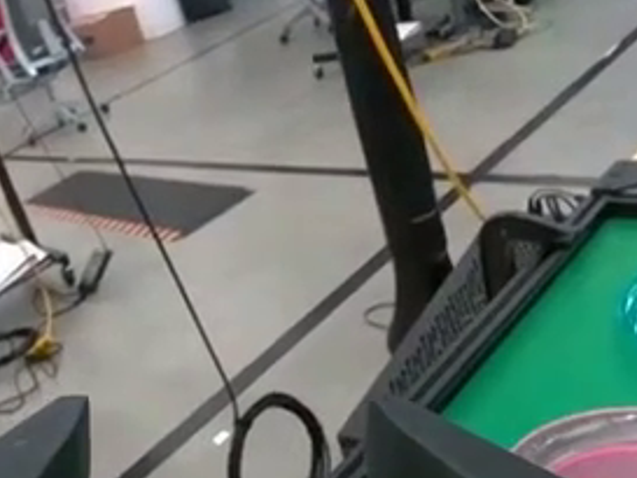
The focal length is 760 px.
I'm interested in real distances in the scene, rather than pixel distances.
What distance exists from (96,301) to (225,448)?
117.9 centimetres

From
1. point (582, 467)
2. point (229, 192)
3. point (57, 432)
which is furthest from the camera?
point (229, 192)

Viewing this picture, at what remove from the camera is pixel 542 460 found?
46.2 centimetres

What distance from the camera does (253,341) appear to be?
235.0cm

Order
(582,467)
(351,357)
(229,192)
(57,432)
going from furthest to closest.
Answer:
(229,192) > (351,357) > (582,467) > (57,432)

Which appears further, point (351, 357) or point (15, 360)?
point (15, 360)

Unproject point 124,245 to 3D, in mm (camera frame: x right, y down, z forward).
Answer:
(-865, 29, 3291)

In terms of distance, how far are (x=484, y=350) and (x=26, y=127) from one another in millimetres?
5391

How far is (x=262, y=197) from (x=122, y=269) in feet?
2.323

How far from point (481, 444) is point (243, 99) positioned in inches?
190.81

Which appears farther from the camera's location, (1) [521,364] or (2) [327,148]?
(2) [327,148]

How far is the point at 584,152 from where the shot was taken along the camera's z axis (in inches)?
117.53

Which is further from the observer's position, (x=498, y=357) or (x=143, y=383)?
(x=143, y=383)

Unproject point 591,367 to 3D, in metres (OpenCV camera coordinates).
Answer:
(0.181, 0.089, 0.551)

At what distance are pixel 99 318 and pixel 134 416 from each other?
0.707 metres

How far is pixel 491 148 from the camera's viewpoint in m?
3.221

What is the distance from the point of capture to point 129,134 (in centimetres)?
481.3

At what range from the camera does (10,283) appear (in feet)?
9.305

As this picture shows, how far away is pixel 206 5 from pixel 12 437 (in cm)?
711.8

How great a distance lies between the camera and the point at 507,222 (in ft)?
2.282

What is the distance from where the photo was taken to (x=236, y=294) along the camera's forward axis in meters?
2.644

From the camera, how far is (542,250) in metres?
0.679

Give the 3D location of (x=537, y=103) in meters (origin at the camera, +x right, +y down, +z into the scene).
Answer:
(0.905, -0.566, 3.525)
